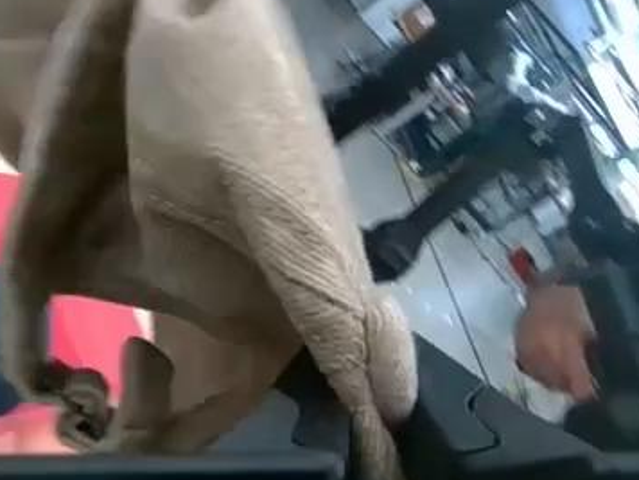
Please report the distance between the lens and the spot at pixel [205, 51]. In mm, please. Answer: It's roughly 93 millimeters from the lens.
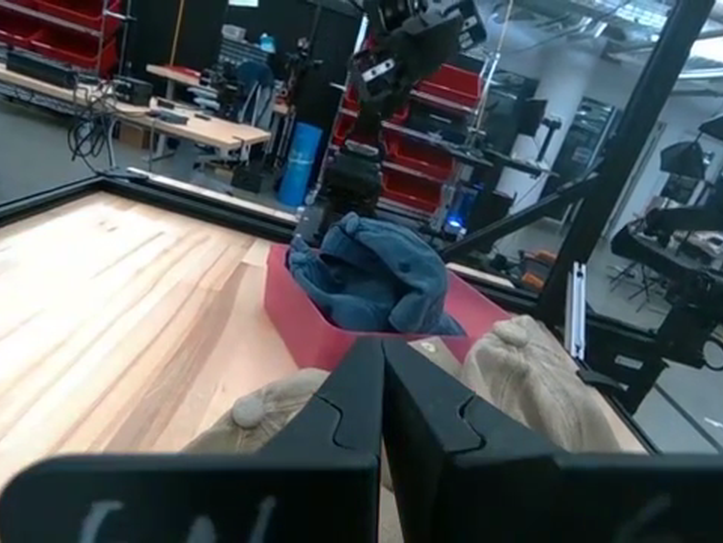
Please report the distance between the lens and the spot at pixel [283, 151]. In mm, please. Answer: It's roughly 4686 millimeters from the lens.
